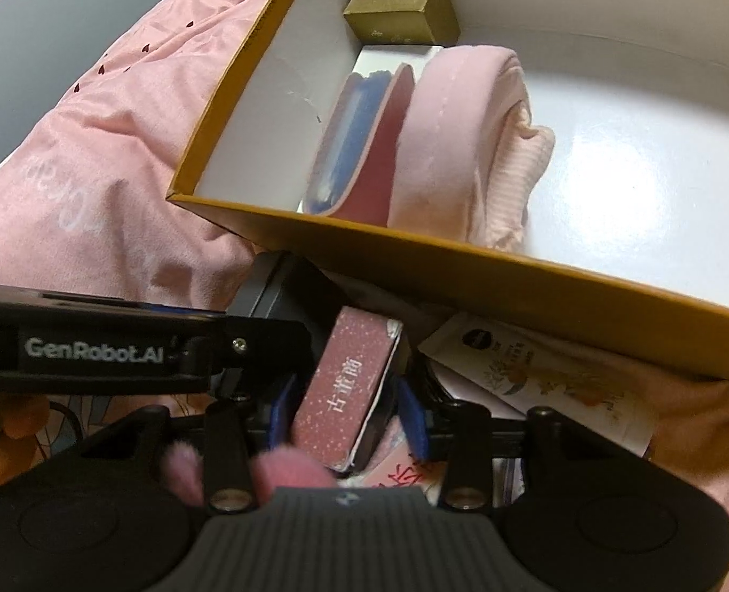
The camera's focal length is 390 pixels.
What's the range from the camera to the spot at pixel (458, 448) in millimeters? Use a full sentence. The distance from the camera to the spot at pixel (458, 448) is 75 mm.
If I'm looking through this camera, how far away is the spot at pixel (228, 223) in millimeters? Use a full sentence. The z-distance from the camera to the spot at pixel (228, 223) is 174 mm.
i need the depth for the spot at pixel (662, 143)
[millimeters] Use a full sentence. The distance between the lens and the spot at pixel (662, 143) is 173 mm.
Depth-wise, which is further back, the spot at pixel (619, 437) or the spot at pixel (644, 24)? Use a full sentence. Between the spot at pixel (644, 24) and the spot at pixel (619, 437), the one that lies farther from the camera is the spot at pixel (644, 24).
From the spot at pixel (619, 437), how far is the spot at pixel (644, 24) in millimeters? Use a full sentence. The real-world distance between the spot at pixel (619, 437) and the spot at pixel (644, 24) is approximately 250 mm.
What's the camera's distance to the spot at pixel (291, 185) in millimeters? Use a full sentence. From the viewpoint of this photo, the spot at pixel (291, 185) is 222 mm away.
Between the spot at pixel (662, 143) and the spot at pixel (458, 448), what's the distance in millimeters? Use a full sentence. The estimated distance from the spot at pixel (458, 448) to the spot at pixel (662, 143) is 219 mm.
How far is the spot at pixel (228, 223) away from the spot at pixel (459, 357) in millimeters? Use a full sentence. Taking depth into account, the spot at pixel (228, 223) and the spot at pixel (459, 357) are 120 mm apart.
